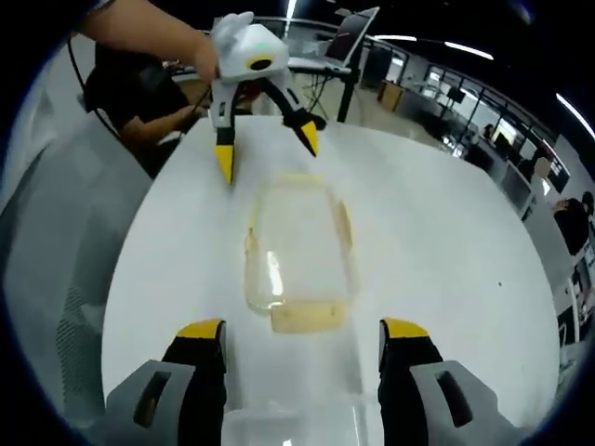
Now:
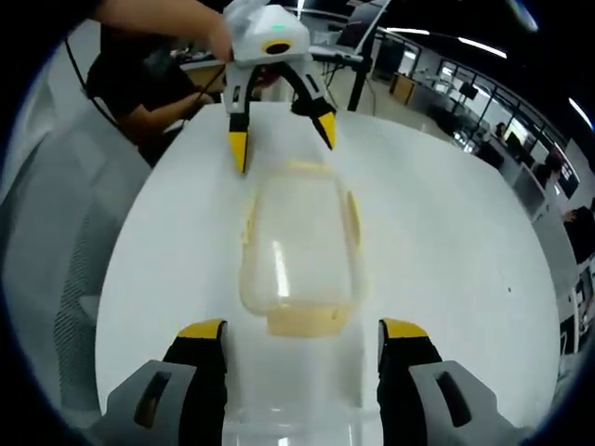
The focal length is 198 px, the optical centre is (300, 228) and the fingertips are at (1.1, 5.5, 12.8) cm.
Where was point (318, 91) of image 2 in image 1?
[298, 103]
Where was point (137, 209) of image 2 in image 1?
[139, 221]
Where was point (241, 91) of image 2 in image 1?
[226, 106]
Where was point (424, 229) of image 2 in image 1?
[413, 232]
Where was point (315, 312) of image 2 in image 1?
[315, 309]
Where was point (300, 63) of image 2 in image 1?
[281, 78]
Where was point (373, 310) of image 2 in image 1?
[368, 307]
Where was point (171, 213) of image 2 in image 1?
[173, 223]
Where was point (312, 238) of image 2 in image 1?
[308, 243]
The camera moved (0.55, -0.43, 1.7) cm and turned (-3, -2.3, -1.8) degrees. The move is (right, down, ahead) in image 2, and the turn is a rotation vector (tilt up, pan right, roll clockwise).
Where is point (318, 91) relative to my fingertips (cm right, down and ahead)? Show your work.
In image 1: (298, 103)
Lens distortion: too large to triangulate
Depth: about 19.1 cm
Right of the camera: about 2.1 cm
Down from the camera: about -16.2 cm
From the fingertips = (right, down, depth) - fingertips = (2.1, -16.2, 19.1) - (1.1, 5.5, 12.8) = (1.0, -21.7, 6.3) cm
Between the fingers? no
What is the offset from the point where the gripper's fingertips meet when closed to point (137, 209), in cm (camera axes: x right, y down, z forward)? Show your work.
In image 1: (139, 221)
Lens distortion: too large to triangulate
Depth: about 18.6 cm
Right of the camera: about -20.7 cm
Down from the camera: about -2.5 cm
From the fingertips = (right, down, depth) - fingertips = (-20.7, -2.5, 18.6) - (1.1, 5.5, 12.8) = (-21.8, -8.0, 5.8) cm
Between the fingers? no
